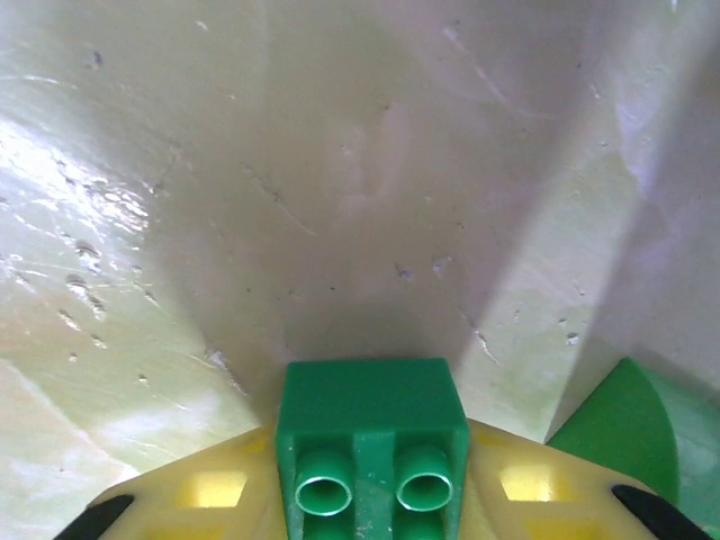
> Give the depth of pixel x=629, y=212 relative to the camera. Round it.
8 centimeters, roughly.
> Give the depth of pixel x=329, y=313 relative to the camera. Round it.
8 centimeters, roughly.
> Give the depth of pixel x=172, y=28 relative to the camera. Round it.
6 centimeters, roughly.
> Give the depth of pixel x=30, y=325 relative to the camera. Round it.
7 centimeters, roughly.
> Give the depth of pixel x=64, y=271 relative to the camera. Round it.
7 centimeters, roughly.
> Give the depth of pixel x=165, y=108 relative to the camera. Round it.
6 centimeters, roughly.
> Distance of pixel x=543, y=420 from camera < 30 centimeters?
yep
